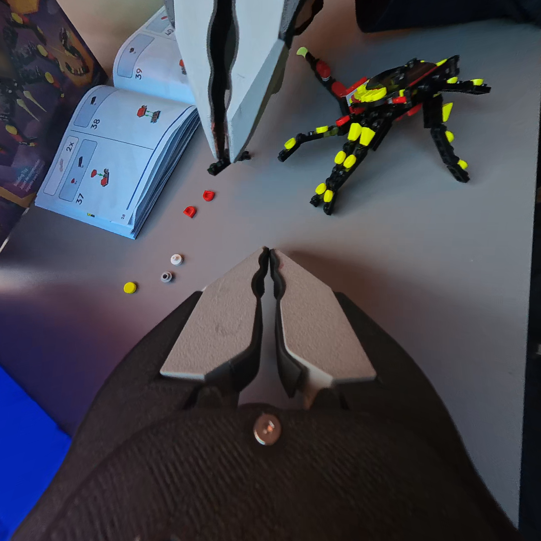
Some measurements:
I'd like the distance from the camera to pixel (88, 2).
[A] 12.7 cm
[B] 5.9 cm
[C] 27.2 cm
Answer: C
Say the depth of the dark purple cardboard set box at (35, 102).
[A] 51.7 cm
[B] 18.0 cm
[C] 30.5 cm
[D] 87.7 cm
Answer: B
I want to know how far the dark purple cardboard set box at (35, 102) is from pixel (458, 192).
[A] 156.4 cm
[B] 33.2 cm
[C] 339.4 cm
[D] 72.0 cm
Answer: B
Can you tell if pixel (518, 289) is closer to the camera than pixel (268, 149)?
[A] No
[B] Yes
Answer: B
